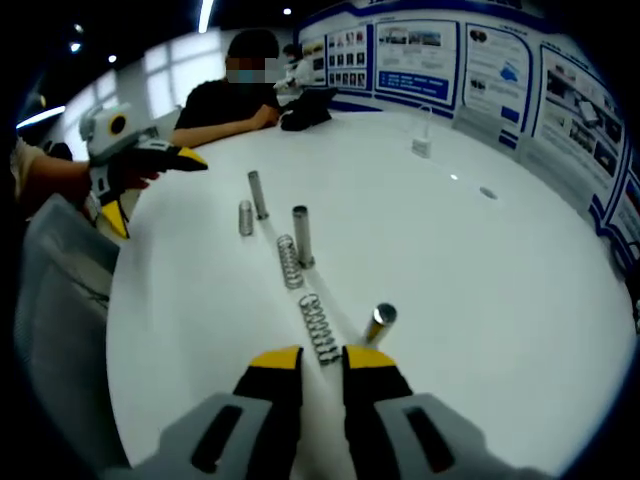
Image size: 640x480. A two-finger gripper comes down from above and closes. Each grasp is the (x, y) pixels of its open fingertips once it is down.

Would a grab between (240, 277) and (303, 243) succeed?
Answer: No

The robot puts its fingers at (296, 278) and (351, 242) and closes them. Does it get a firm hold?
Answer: No

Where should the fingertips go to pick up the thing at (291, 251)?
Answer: [[268, 252], [329, 224]]

